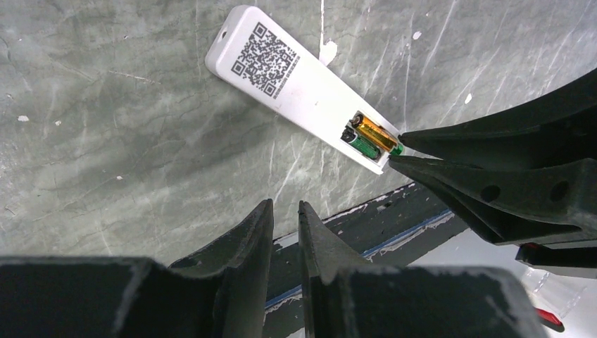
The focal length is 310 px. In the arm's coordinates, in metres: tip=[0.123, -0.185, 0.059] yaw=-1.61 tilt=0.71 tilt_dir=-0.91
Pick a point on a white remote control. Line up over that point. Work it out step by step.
White remote control: at (258, 59)
Going straight down, the gripper lands at: (241, 167)
Offset right in the picture ≈ 0.003 m
Offset up in the picture ≈ 0.066 m
Picture right, in the arm's axes = (cos(yaw), sin(yaw)) = (cos(-1.61), sin(-1.61)) = (-0.039, -0.999)
Picture up, in the arm's axes = (-sin(yaw), cos(yaw)) = (0.999, -0.039)
Move = offset right * picture right + offset up * picture up = 0.003 * (-0.039, -0.999) + 0.066 * (0.999, -0.039) = (0.066, -0.006) m
Target = tip + move = (0.123, -0.185) + (0.066, -0.006) = (0.189, -0.191) m
Length of the move = sqrt(0.066^2 + (-0.006)^2) = 0.066 m
Lined up before the move (within 0.02 m)? 0.066 >= 0.02, so no
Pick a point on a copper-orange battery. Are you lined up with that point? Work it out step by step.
Copper-orange battery: at (376, 134)
Going straight down, the gripper lands at: (241, 167)
Offset right in the picture ≈ 0.084 m
Offset up in the picture ≈ 0.015 m
Picture right, in the arm's axes = (cos(yaw), sin(yaw)) = (cos(-1.61), sin(-1.61)) = (-0.039, -0.999)
Picture up, in the arm's axes = (-sin(yaw), cos(yaw)) = (0.999, -0.039)
Move = offset right * picture right + offset up * picture up = 0.084 * (-0.039, -0.999) + 0.015 * (0.999, -0.039) = (0.012, -0.085) m
Target = tip + move = (0.123, -0.185) + (0.012, -0.085) = (0.135, -0.270) m
Length of the move = sqrt(0.012^2 + (-0.085)^2) = 0.086 m
Lined up (within 0.02 m)? 0.086 >= 0.02, so no
